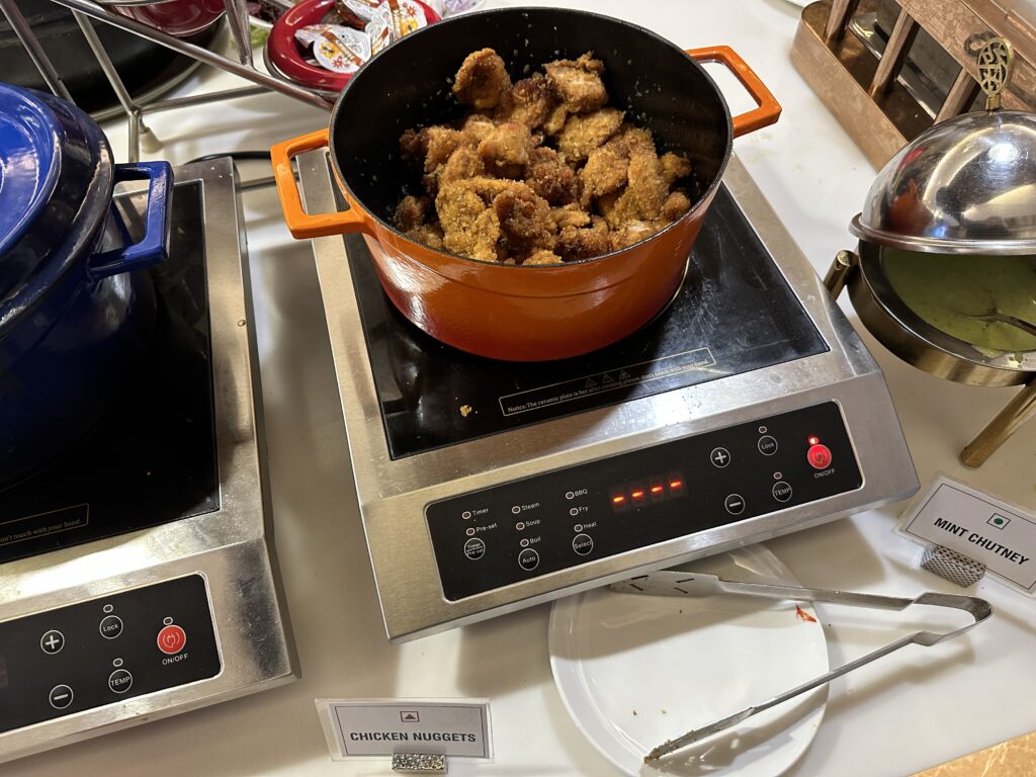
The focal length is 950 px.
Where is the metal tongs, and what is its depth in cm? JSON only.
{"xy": [801, 595], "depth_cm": 56.6}
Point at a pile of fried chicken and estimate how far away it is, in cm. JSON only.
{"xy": [538, 169], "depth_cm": 61.5}
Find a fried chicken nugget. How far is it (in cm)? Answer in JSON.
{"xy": [637, 191], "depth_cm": 59.9}
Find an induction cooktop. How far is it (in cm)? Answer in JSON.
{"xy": [602, 426], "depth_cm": 56.5}
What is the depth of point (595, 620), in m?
0.57
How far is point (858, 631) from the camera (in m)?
0.58
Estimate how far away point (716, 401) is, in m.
0.57
